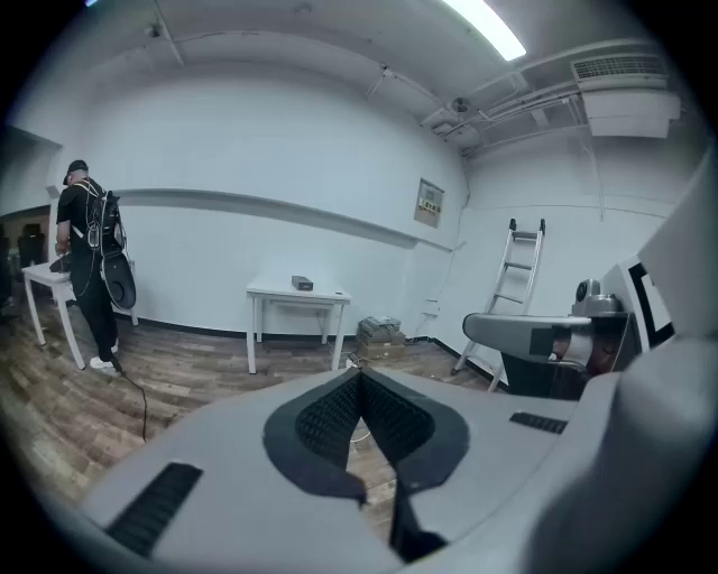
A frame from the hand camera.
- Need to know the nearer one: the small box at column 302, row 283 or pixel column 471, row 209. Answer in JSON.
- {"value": "small box at column 302, row 283"}
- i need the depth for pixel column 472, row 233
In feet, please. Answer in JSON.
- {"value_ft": 6.9}
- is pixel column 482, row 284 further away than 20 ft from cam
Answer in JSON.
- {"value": false}
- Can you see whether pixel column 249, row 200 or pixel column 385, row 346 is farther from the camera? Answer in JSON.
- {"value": "pixel column 385, row 346"}
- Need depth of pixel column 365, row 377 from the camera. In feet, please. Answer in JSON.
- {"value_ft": 0.3}
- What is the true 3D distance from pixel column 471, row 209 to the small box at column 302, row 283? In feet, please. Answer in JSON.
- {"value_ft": 8.4}
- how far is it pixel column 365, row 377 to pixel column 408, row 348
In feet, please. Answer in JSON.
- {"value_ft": 8.0}
